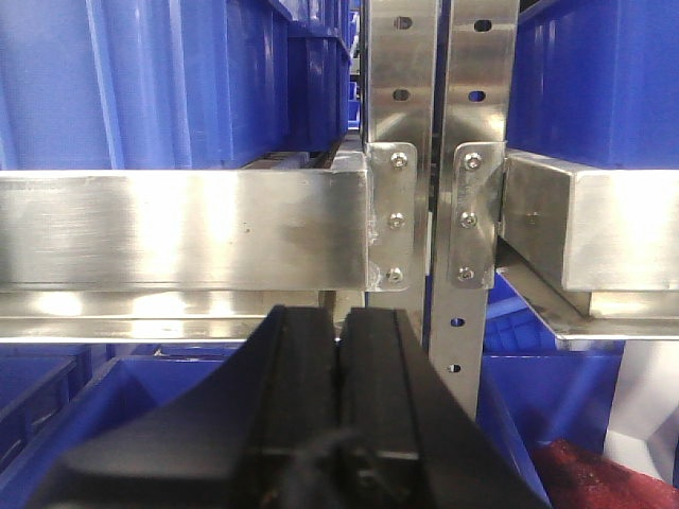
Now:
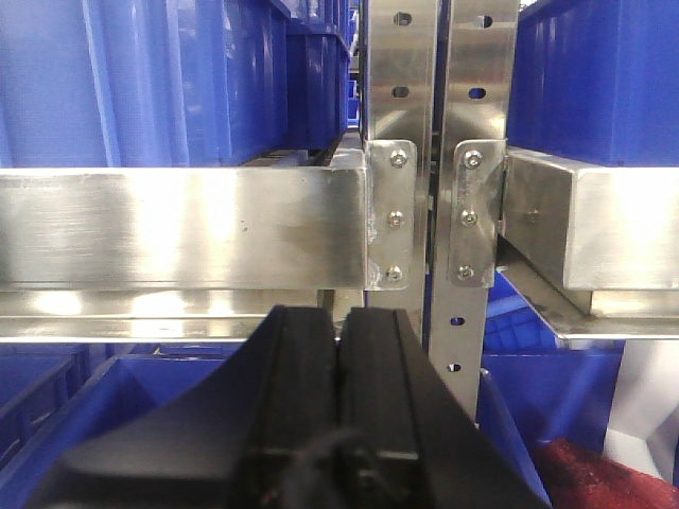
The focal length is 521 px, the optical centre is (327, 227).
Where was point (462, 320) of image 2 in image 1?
[462, 321]
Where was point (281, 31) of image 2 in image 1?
[282, 33]
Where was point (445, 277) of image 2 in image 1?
[445, 278]
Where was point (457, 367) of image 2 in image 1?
[458, 368]
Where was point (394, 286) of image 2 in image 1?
[394, 287]
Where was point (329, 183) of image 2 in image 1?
[330, 186]
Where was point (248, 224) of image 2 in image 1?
[250, 225]
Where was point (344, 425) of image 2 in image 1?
on the gripper
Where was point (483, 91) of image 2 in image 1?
[482, 94]
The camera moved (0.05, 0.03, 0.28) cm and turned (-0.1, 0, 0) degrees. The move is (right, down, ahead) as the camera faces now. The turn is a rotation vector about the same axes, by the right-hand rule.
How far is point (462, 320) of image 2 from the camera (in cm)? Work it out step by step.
Match in image 1: (462, 321)
Lens distortion: small
Without the rotation = (462, 321) rotated by (0.1, 0, 0) degrees = (462, 320)
Disparity in x = 462 − 462 = 0 px, too small to triangulate
Depth by eye ≈ 45.7 cm
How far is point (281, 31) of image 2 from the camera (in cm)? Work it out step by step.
Match in image 1: (282, 33)
Lens distortion: small
Without the rotation = (282, 33) rotated by (0.1, 0, 0) degrees = (282, 32)
Disparity in x = 282 − 281 = 1 px, too small to triangulate
Depth by eye ≈ 62.4 cm
